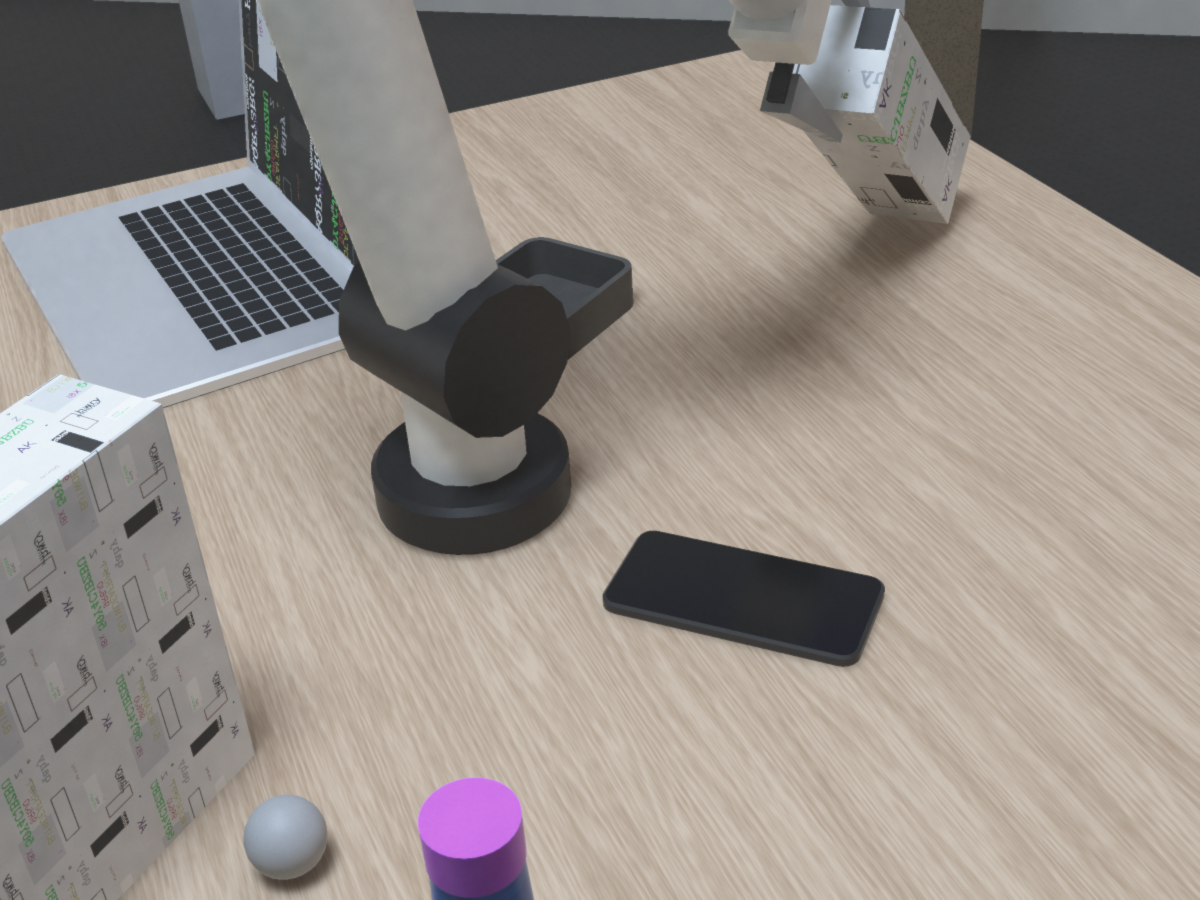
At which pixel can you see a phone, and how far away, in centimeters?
(746, 597), 84.2 centimeters

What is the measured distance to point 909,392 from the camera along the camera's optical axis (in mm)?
1017

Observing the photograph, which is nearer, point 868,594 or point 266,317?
point 868,594

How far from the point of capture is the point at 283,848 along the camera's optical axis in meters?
0.69

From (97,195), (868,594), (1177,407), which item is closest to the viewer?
(868,594)

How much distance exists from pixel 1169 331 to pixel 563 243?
444 mm

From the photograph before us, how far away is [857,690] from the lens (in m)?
0.79

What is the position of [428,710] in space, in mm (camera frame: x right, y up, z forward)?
(-90, -137, 795)

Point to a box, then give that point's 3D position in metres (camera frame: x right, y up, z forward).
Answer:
(887, 115), at (0.195, 0.227, 1.022)

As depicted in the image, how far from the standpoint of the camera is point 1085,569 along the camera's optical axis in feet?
2.82

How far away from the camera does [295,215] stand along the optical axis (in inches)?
49.76

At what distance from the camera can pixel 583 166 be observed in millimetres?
1341

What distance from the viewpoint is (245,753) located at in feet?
2.52

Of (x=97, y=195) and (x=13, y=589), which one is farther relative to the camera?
(x=97, y=195)

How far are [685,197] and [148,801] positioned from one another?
742 mm

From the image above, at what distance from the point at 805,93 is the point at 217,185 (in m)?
0.59

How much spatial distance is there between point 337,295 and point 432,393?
342 mm

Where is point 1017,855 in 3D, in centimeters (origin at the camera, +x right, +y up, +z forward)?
(19.3, -18.8, 69.7)

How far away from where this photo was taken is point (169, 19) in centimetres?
446.0
